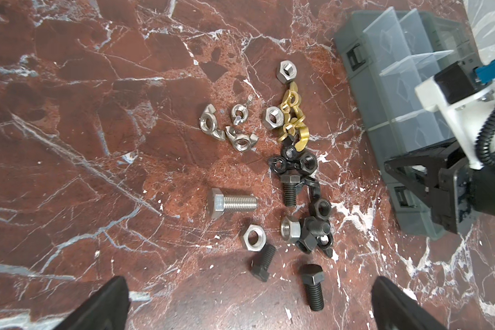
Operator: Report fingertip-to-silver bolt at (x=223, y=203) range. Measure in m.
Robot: 0.136
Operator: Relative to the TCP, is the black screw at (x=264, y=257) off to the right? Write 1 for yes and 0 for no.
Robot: 1
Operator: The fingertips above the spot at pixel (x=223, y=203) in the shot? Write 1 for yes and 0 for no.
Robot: 0
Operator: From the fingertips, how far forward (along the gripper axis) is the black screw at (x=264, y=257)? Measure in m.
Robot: 0.114
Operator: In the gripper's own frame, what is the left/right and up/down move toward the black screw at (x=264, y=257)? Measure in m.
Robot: 0.015 to the right, then 0.110 down
